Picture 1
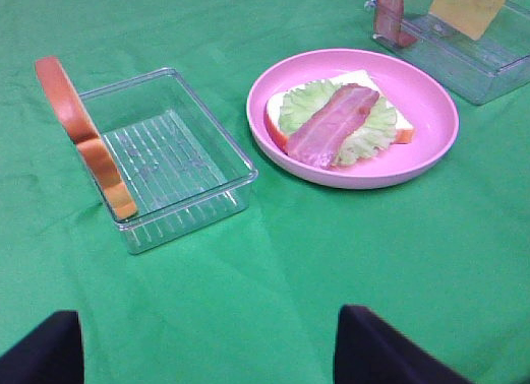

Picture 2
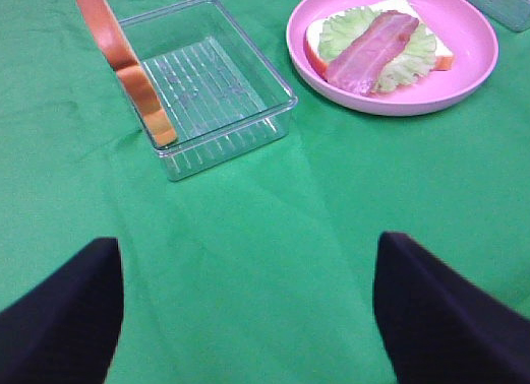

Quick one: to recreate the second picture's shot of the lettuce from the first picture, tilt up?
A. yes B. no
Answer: B.
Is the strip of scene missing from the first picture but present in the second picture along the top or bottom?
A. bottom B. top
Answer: A.
